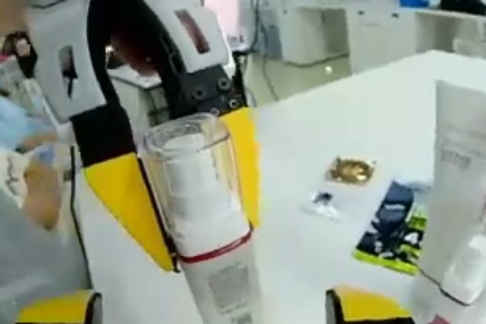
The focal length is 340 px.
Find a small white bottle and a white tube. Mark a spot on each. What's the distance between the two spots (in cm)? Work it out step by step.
Small white bottle: at (190, 160), depth ≈ 10.1 cm
White tube: at (474, 117), depth ≈ 15.9 cm
Difference across the image ≈ 16.8 cm
Depth difference = 15.9 - 10.1 = 5.8 cm
Distance = √(difference across the image² + depth difference²) = √(16.8² + 5.8²) = 17.8 cm
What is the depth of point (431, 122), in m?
0.519
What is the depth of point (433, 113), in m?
0.551
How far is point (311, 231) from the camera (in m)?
0.359
